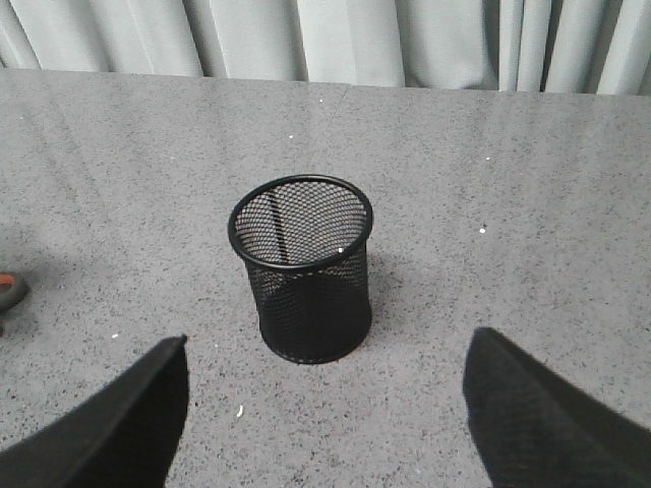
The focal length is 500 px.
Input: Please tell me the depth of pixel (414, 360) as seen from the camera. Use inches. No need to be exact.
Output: Depth: 13 inches.
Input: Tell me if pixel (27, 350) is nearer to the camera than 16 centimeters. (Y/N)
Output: N.
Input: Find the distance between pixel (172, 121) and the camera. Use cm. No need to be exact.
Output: 61 centimeters or so.
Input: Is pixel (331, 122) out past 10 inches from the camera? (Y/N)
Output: Y.
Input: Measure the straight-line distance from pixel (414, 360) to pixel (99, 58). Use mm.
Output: That's roughly 667 millimeters.
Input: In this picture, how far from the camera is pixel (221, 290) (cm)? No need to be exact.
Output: The depth is 40 centimeters.
